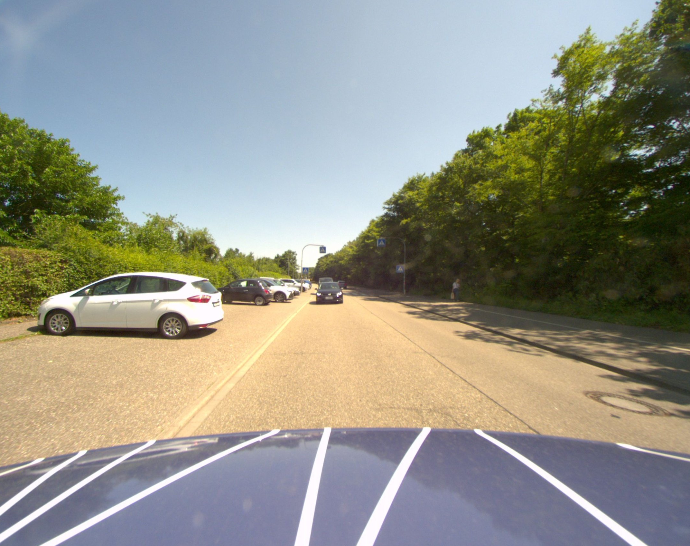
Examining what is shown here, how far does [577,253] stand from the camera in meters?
15.7

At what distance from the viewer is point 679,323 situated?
912 centimetres

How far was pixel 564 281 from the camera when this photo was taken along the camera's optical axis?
14246 millimetres

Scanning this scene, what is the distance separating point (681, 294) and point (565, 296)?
322 cm

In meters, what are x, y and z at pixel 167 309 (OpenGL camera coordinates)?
(-4.28, -0.89, -6.73)

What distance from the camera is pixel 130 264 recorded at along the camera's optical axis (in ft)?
39.8

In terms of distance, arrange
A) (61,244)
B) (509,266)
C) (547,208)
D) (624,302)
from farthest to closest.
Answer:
1. (509,266)
2. (547,208)
3. (624,302)
4. (61,244)

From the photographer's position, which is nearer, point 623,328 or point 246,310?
point 623,328

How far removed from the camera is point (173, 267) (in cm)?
1560

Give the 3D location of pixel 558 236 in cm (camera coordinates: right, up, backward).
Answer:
(920, 158, -1343)

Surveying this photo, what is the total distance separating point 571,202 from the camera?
49.3 ft

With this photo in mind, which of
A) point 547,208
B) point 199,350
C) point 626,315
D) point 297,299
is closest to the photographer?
point 199,350

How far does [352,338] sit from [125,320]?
5687 mm

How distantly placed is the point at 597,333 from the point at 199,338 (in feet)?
38.3

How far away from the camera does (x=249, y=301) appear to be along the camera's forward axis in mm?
16090

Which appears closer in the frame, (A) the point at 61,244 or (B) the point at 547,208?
(A) the point at 61,244

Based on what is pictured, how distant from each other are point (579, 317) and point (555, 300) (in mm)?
3858

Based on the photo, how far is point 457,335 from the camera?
931 cm

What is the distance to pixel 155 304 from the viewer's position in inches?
265

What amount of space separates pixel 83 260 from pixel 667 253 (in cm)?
1975

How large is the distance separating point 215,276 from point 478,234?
18918mm

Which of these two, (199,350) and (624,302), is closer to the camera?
(199,350)

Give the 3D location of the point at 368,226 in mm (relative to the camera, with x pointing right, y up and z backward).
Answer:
(4556, 9629, -62483)
